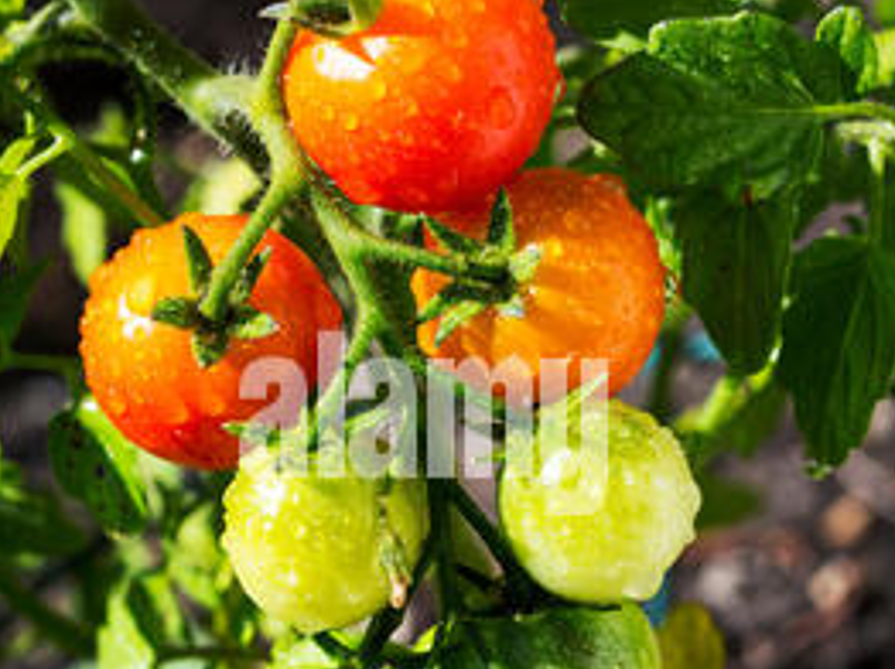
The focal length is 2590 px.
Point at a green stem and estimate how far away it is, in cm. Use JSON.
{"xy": [278, 172], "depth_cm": 38.4}
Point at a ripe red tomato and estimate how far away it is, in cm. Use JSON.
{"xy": [428, 80], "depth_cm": 37.9}
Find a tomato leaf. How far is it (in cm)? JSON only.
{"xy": [719, 104], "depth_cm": 39.5}
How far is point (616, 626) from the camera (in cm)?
39.1
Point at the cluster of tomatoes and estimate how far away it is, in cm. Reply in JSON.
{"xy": [370, 534], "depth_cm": 37.7}
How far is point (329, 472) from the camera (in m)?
0.374
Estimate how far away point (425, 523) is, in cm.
39.2
